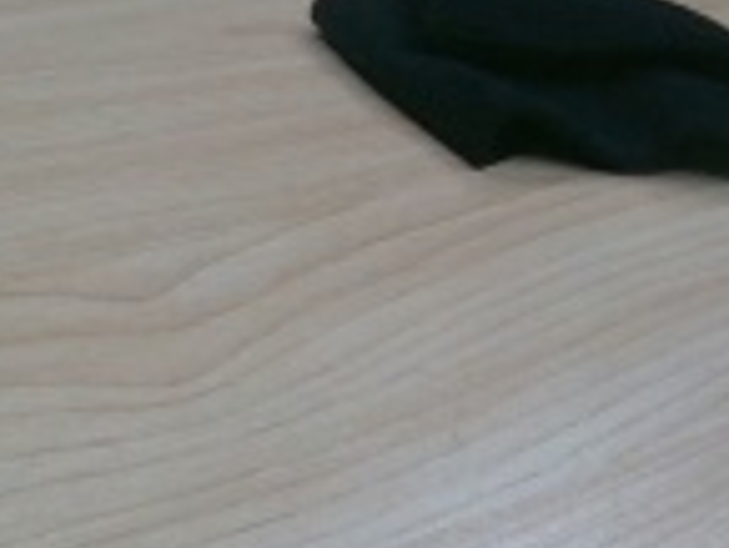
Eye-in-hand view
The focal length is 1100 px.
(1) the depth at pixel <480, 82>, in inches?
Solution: 11 inches
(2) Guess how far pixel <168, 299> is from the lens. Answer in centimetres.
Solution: 21 centimetres
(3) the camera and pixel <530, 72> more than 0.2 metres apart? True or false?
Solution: true
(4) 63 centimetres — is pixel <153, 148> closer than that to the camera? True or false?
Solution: true
